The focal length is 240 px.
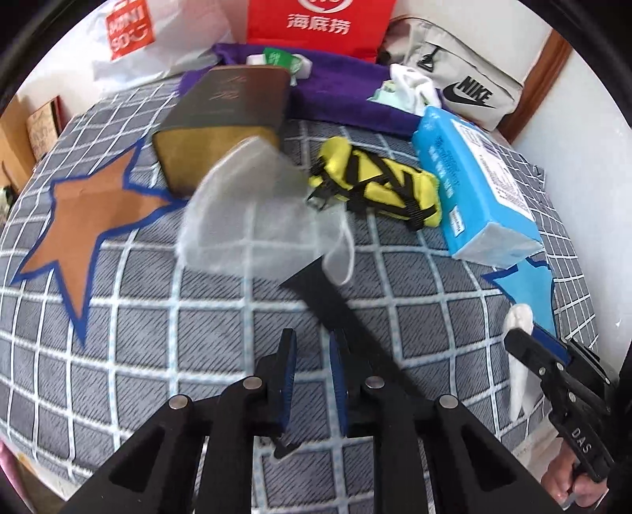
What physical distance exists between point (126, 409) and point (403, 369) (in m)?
0.164

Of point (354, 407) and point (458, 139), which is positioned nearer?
point (354, 407)

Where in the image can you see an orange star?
(87, 221)

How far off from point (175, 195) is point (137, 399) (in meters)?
0.137

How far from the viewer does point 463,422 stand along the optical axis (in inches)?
2.07

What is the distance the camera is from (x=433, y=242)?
17.7 centimetres

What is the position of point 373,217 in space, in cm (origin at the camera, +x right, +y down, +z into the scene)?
(4.5, -4.2, 17.3)

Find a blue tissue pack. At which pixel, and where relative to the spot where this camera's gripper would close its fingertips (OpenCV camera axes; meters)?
(474, 185), offset (0.117, -0.099, 0.008)

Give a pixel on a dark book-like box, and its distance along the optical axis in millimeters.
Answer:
(224, 118), 105 millimeters

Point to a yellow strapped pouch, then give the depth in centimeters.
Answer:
[379, 189], 14.4 centimeters

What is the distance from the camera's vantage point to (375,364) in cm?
12.8

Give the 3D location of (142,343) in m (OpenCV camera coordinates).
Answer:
(-0.094, 0.038, 0.107)

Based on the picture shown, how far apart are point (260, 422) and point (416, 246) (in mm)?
156

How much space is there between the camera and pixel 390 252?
0.532 feet

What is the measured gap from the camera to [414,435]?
0.051 metres

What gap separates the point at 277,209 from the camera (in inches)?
6.23

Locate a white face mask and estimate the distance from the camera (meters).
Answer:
(260, 221), 0.152 meters

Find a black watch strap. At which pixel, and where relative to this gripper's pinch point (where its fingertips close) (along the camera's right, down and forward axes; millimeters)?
[336,312], offset (14, -14, 6)

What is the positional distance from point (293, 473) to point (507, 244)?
0.697 feet

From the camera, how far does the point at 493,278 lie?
17.3cm

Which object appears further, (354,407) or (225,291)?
(225,291)

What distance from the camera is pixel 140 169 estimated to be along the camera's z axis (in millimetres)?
154

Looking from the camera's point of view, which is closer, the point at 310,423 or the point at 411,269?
the point at 310,423
